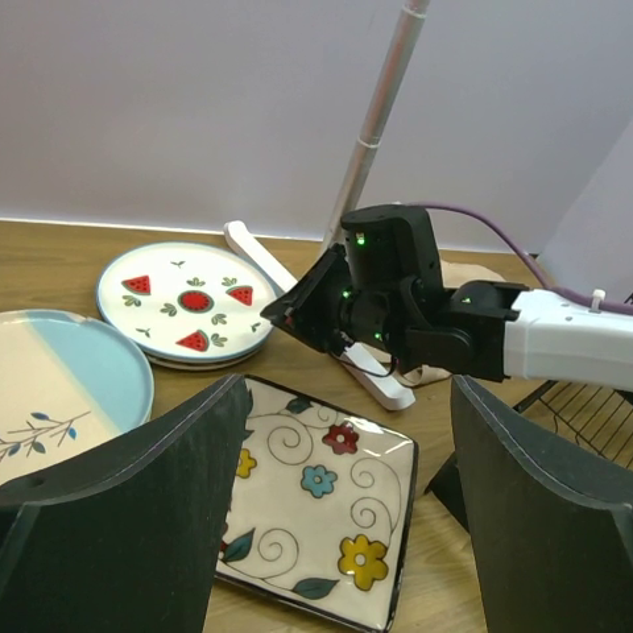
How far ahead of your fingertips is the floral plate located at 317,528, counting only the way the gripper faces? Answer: I'd say 7.7cm.
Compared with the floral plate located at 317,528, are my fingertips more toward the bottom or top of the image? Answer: The fingertips are closer to the top edge than the floral plate located at 317,528.
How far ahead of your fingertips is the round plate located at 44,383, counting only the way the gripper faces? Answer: I'd say 17.4cm.
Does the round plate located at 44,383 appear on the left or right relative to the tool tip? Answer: Confirmed: left.
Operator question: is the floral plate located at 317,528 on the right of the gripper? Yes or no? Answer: no
